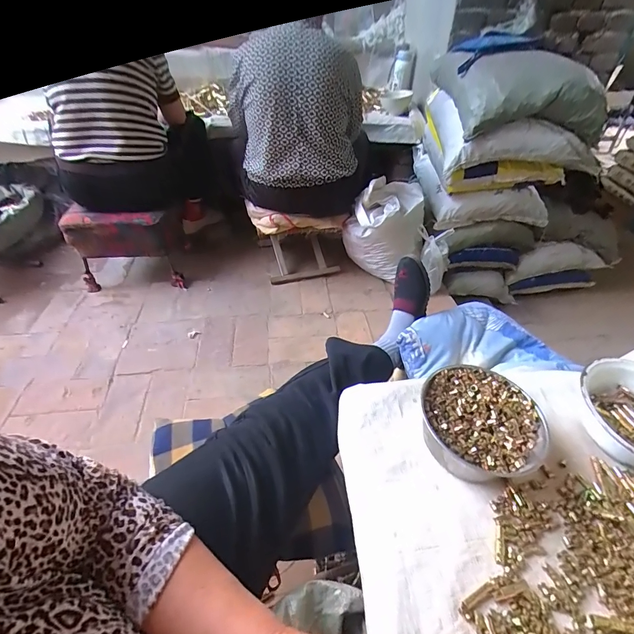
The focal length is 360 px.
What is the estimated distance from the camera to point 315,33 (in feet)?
4.270

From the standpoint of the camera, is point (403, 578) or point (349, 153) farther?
point (349, 153)

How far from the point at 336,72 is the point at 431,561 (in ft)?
4.621

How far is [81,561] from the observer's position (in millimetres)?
300

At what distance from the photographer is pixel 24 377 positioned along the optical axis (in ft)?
3.455

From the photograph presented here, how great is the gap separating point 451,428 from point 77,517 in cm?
41.6

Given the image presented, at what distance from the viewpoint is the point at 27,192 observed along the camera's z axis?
1.358m

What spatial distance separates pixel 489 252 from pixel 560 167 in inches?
15.07

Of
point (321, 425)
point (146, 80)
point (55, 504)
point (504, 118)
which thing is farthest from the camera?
point (504, 118)

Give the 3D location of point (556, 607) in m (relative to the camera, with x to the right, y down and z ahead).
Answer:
(0.251, 0.305, 0.382)

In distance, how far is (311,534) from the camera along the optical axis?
1.865 ft

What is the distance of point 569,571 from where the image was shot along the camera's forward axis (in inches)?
16.04

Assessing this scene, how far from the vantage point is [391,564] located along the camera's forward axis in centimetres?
39.9

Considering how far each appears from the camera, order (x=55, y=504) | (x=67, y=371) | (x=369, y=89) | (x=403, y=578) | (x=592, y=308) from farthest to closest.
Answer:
1. (x=369, y=89)
2. (x=592, y=308)
3. (x=67, y=371)
4. (x=403, y=578)
5. (x=55, y=504)

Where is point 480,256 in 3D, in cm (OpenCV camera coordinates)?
(69.8, -26.0, 154.9)

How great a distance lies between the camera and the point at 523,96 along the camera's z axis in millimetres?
1194

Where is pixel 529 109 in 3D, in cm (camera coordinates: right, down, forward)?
(68.8, -67.2, 118.0)

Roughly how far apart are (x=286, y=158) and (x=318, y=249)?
1.640ft

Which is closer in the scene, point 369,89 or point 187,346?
point 187,346

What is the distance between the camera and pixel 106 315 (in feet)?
4.059

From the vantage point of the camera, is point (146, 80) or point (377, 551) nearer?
point (377, 551)

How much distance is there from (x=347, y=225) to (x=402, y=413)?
97.8 centimetres

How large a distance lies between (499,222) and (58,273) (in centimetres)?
171.1
